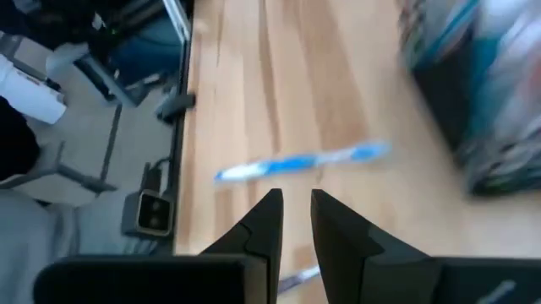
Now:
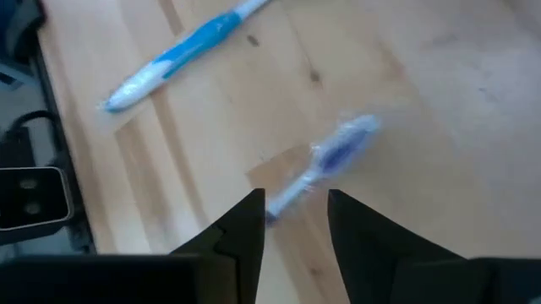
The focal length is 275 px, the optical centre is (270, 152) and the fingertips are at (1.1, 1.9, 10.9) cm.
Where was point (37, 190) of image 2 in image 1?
[158, 211]
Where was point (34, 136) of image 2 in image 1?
[163, 173]
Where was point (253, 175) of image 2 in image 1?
[298, 253]
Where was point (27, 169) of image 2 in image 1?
[158, 195]
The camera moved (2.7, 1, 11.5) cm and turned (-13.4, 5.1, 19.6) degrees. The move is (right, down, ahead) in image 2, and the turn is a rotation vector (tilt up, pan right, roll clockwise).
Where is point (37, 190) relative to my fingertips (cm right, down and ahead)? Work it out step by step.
Same point in image 1: (158, 211)
Lens distortion: small
With the camera's turn undone = (158, 211) rotated by (13.4, -5.1, -19.6) degrees = (150, 186)
Parallax in x = 150 − 37 = 113 px
Pixels from centre = 150 − 270 = -120 px
Depth = (focal length × move right − pixels from centre × move ahead) ÷ parallax = (275 × 2.7 − (-120) × 11.5) ÷ 113 = (742.5 − (-1380)) ÷ 113 = 2122.5 ÷ 113 = 18.8 cm
Right of the camera ≈ -16.1 cm
Down from the camera ≈ 2.6 cm
Offset = (right, down, depth) − fingertips = (-16.1, 2.6, 18.8) − (1.1, 1.9, 10.9) = (-17.2, 0.7, 7.9) cm
Would the fingertips close on that exact spot? no
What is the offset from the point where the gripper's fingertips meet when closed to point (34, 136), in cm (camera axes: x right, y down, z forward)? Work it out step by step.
Same point in image 1: (163, 173)
Lens distortion: small
With the camera's turn undone = (163, 173) rotated by (13.4, -5.1, -19.6) degrees = (138, 149)
Parallax in x = 138 − 34 = 104 px
Pixels from centre = 138 − 270 = -132 px
Depth = (focal length × move right − pixels from centre × move ahead) ÷ parallax = (275 × 2.7 − (-132) × 11.5) ÷ 104 = (742.5 − (-1518)) ÷ 104 = 2260.5 ÷ 104 = 21.7 cm
Right of the camera ≈ -18.9 cm
Down from the camera ≈ -1.3 cm
Offset = (right, down, depth) − fingertips = (-18.9, -1.3, 21.7) − (1.1, 1.9, 10.9) = (-20.0, -3.2, 10.8) cm
Would the fingertips close on that exact spot? no
